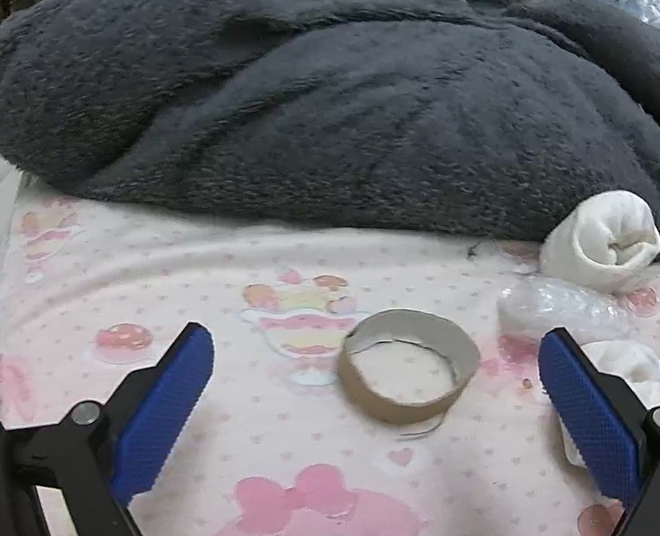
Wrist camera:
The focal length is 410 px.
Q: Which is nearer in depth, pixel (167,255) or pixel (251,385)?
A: pixel (251,385)
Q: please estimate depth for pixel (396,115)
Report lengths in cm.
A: 19.3
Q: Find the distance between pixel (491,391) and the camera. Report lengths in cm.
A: 16.3
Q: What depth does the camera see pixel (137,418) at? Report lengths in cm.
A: 7.8
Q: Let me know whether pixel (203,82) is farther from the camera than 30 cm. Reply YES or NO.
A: NO
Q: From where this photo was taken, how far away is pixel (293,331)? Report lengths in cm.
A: 17.6
